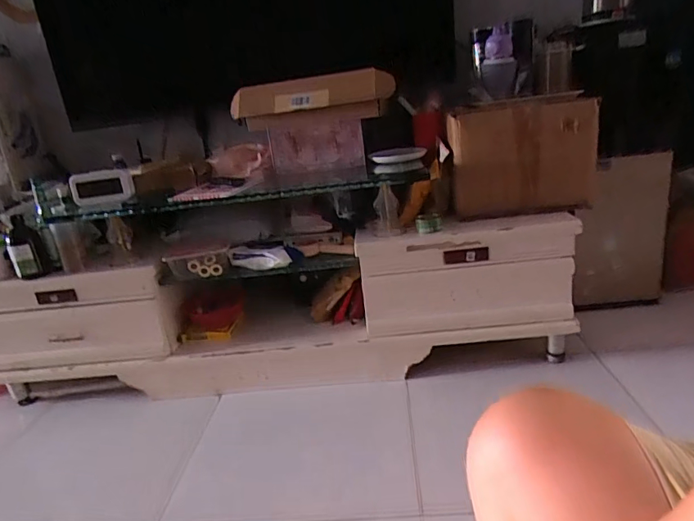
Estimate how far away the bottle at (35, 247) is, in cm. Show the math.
Edges: (12, 215), (38, 277)
True span: about 17.6 cm
Apparent span = sqrt((38 - 12)^2 + (277 - 215)^2) = 67 px
Focal length: about 480 px
Depth = focal length * true span / apparent span = 480 * 17.6 / 67 = 126.1 cm
